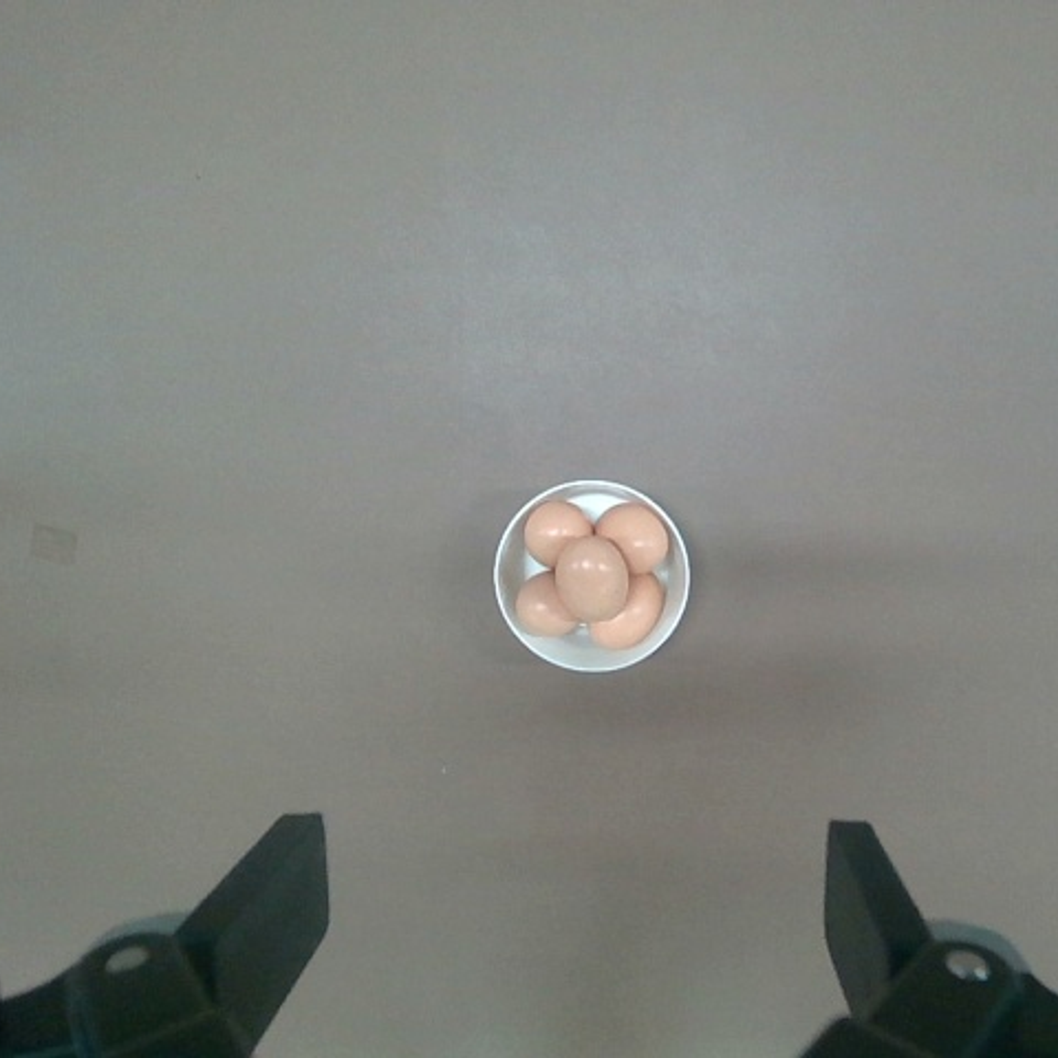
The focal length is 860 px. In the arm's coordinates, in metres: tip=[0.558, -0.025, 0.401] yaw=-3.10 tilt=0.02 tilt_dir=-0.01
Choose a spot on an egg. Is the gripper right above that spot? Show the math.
Egg: at (594, 578)
Going straight down, the gripper lands at: (629, 564)
Gap right in the image ≈ -0.021 m
Gap up in the image ≈ -0.006 m
Image right, in the arm's axes = (cos(yaw), sin(yaw)) = (cos(-3.10), sin(-3.10)) = (-0.999, -0.042)
Image up, in the arm's axes = (-sin(yaw), cos(yaw)) = (0.042, -0.999)
Move = gap right × image right + gap up × image up = -0.021 × (-0.999, -0.042) + (-0.006) × (0.042, -0.999) = (0.021, 0.007) m
Target = tip + move = (0.558, -0.025) + (0.021, 0.007) = (0.579, -0.018) m
Distance to move = √(0.021² + 0.007²) = 0.022 m
Lined up (within 0.02 m)? 0.022 ≥ 0.02, so no
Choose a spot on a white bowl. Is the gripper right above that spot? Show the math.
White bowl: at (574, 651)
Going straight down, the gripper lands at: (629, 564)
Gap right in the image ≈ -0.035 m
Gap up in the image ≈ -0.056 m
Image right, in the arm's axes = (cos(yaw), sin(yaw)) = (cos(-3.10), sin(-3.10)) = (-0.999, -0.042)
Image up, in the arm's axes = (-sin(yaw), cos(yaw)) = (0.042, -0.999)
Move = gap right × image right + gap up × image up = -0.035 × (-0.999, -0.042) + (-0.056) × (0.042, -0.999) = (0.033, 0.057) m
Target = tip + move = (0.558, -0.025) + (0.033, 0.057) = (0.591, 0.032) m
Distance to move = √(0.033² + 0.057²) = 0.066 m
Lined up (within 0.02 m)? 0.066 ≥ 0.02, so no
